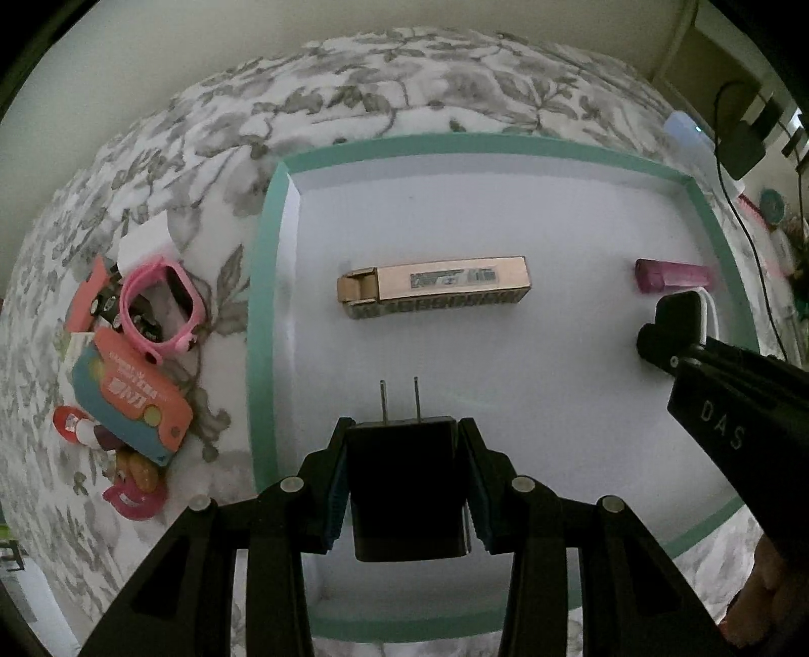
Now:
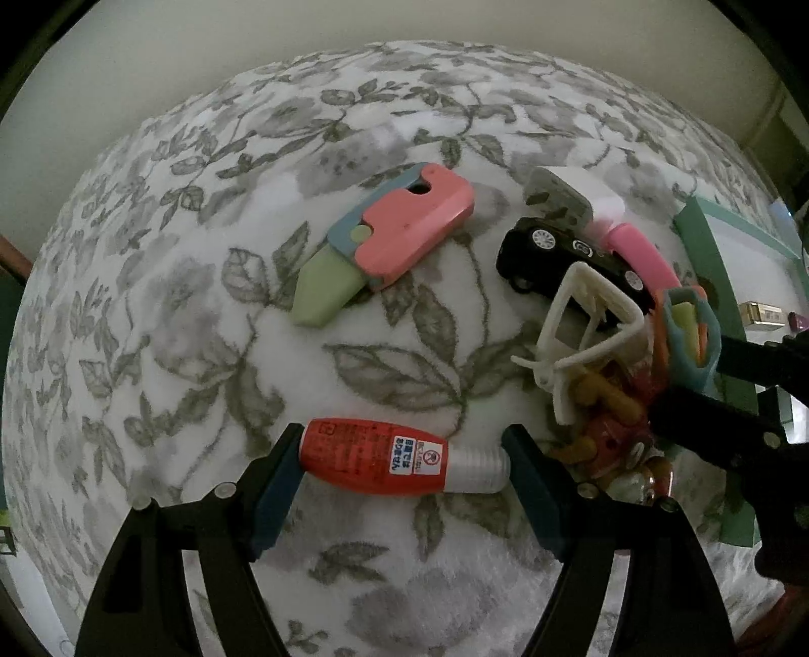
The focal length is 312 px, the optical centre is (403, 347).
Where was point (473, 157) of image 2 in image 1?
[135, 226]
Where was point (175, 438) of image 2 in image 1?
[44, 422]
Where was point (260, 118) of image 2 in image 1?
[86, 207]
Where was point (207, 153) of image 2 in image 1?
[64, 241]
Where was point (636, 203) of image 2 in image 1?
[247, 200]
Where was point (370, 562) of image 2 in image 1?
[84, 483]
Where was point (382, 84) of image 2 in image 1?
[142, 156]
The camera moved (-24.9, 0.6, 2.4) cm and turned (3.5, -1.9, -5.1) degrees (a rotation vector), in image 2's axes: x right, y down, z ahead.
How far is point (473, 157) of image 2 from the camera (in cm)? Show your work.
Same point in image 1: (135, 226)
Lens distortion: too large to triangulate
Depth ~ 15.9 cm
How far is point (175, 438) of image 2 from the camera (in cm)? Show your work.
Same point in image 1: (44, 422)
Lens distortion: too large to triangulate
Depth ~ 12.2 cm
